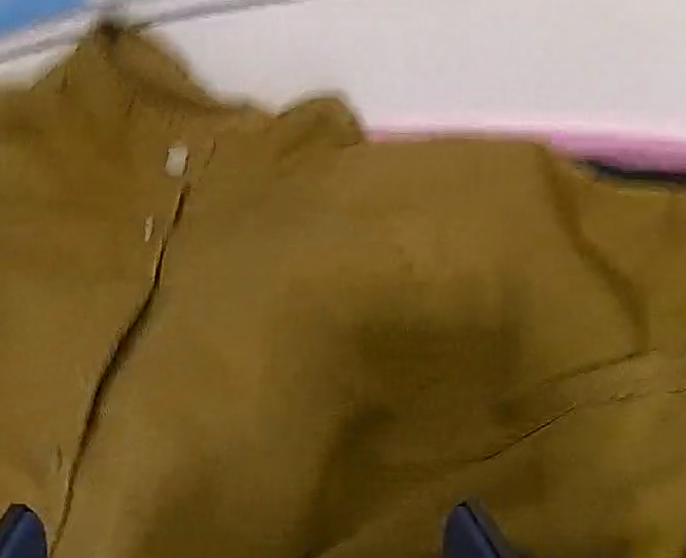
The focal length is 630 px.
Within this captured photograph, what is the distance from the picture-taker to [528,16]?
287 mm

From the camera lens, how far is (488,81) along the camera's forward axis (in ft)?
1.05

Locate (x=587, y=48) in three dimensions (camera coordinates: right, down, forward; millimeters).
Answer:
(124, -115, 289)

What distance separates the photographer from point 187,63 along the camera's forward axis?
1.164ft

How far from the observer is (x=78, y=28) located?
0.35 meters

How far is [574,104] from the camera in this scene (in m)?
0.31

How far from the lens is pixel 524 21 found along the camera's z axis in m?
0.29

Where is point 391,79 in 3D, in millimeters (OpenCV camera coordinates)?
(28, -106, 333)

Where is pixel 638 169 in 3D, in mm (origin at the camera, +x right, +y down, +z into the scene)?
(158, -61, 312)

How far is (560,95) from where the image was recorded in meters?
0.31

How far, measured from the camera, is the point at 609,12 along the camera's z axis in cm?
27.3

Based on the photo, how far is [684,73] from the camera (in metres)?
0.28
